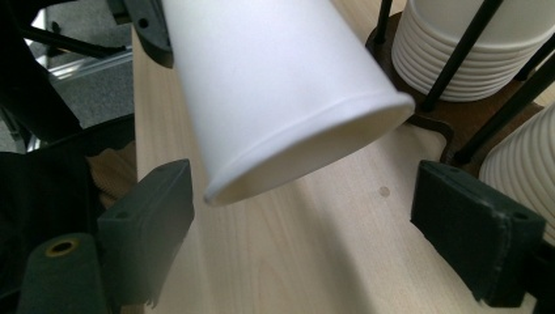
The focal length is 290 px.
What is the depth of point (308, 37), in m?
0.071
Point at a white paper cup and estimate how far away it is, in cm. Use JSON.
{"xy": [293, 100], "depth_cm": 6.2}
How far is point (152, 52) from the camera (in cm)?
9.9
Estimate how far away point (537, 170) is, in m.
0.113
